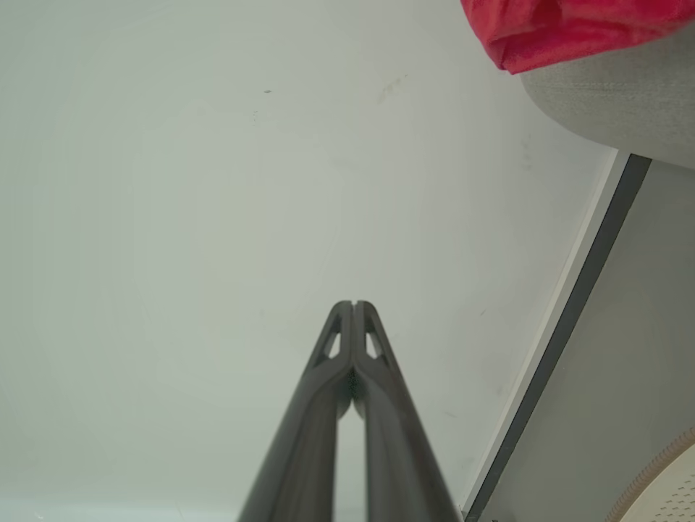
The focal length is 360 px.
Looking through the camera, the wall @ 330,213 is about 57.5 centimetres away.
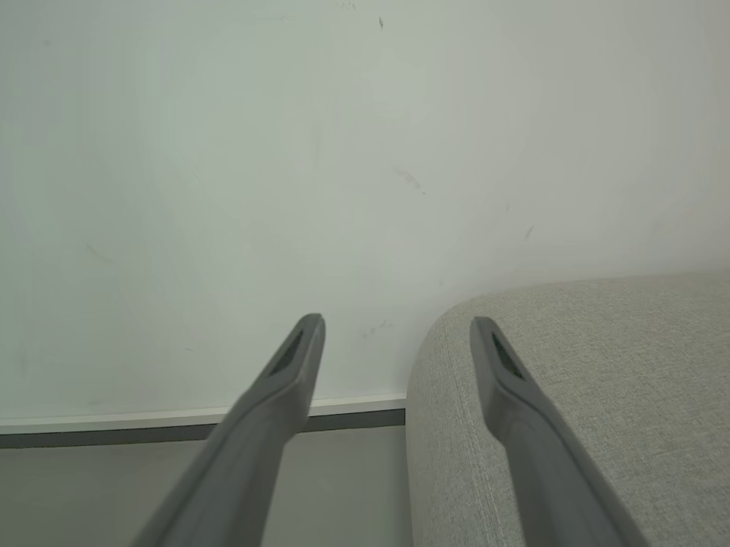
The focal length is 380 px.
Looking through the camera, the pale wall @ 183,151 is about 46.6 centimetres away.
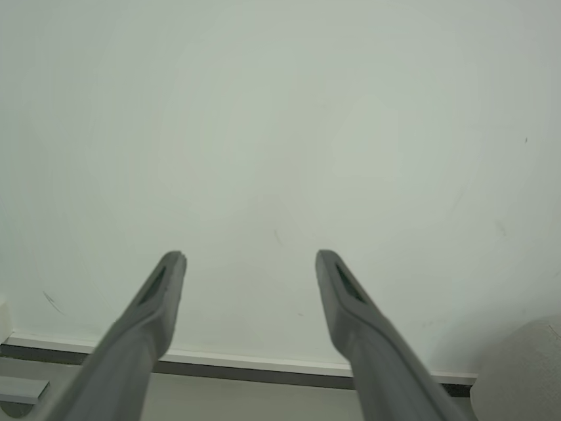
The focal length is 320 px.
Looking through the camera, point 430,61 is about 55.5 centimetres away.
